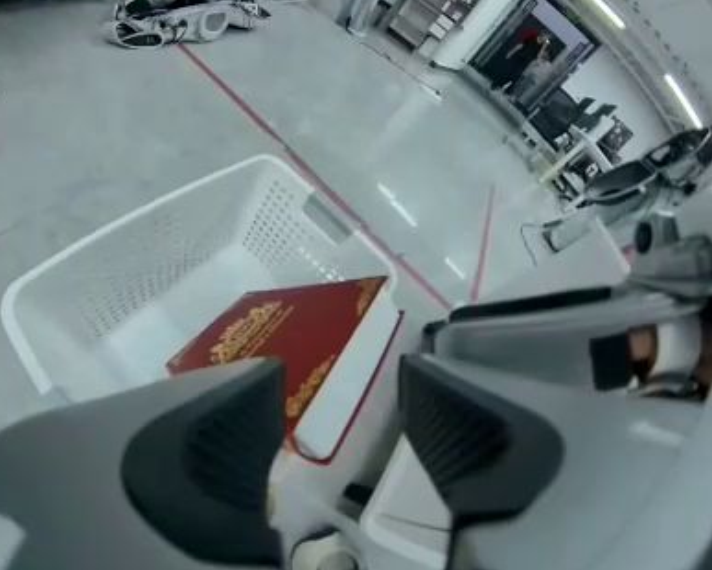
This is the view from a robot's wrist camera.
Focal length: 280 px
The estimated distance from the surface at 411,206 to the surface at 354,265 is 58.0cm.
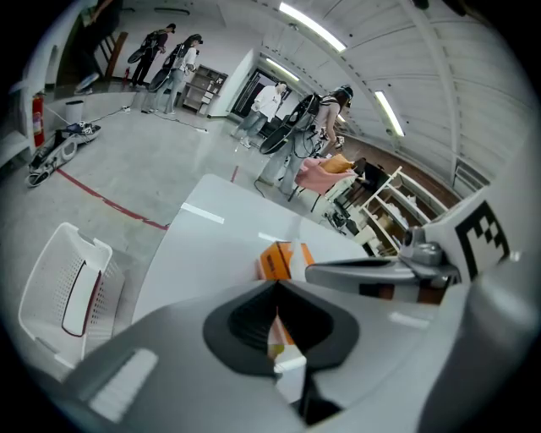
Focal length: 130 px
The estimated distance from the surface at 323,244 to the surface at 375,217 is 307.0cm.
